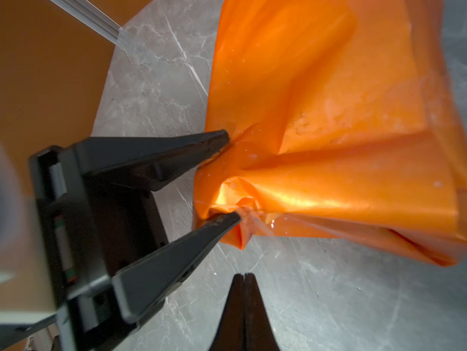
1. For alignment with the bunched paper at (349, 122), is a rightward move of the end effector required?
yes
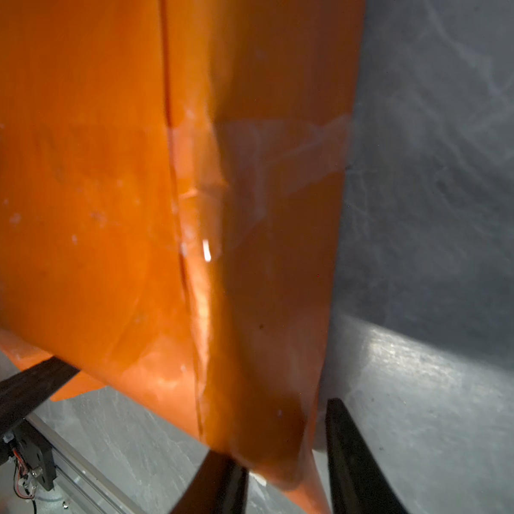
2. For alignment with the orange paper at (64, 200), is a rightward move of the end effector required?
no
